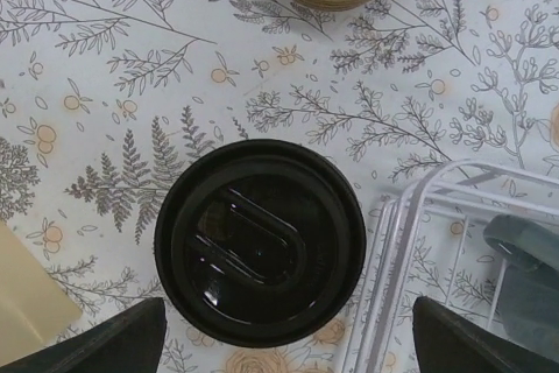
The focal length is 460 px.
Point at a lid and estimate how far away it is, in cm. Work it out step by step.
Location: (261, 236)
Edges: (155, 243), (365, 243)
Size in the image = 365 - 155 = 210 px
Physical size ≈ 8.6 cm
Depth = focal length · physical size / size in the image = 460 · 8.6 / 210 = 18.8 cm
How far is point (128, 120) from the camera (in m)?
0.273
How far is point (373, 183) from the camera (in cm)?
28.9
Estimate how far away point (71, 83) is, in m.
0.268
